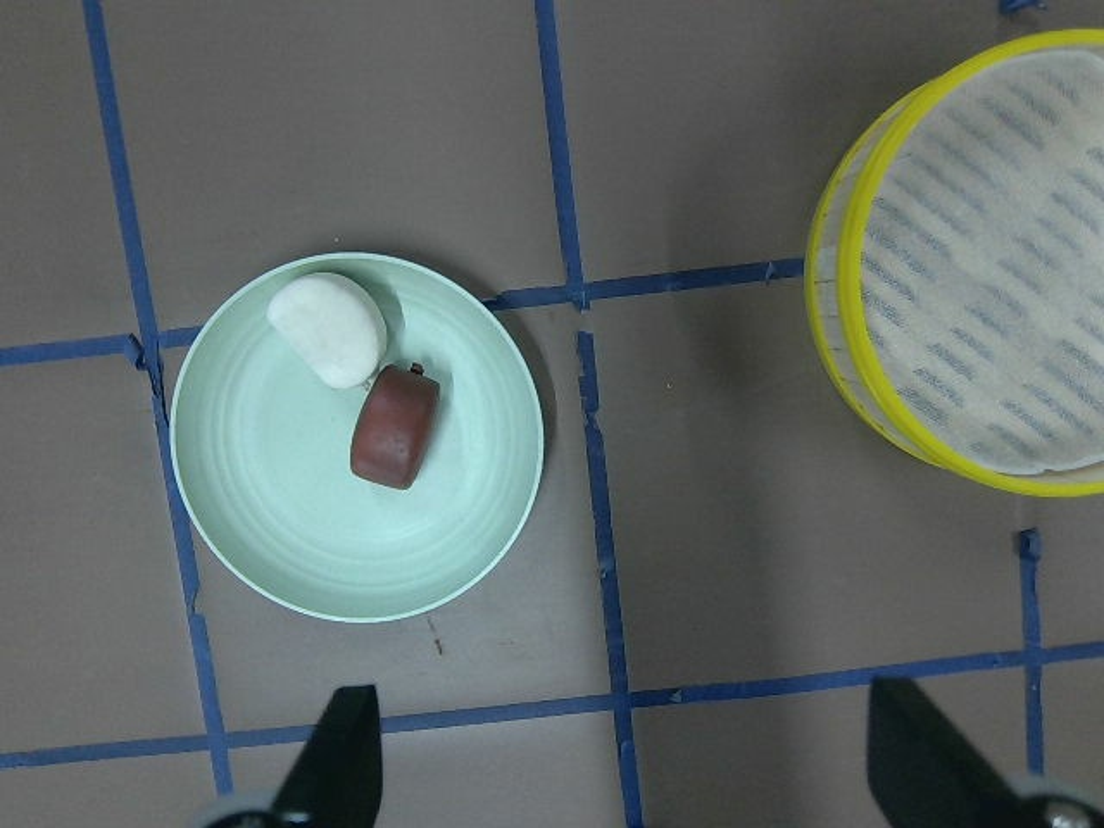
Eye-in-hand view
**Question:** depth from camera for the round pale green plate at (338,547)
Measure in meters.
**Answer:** 0.455 m

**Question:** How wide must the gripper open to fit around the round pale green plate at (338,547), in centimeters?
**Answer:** 19.8 cm

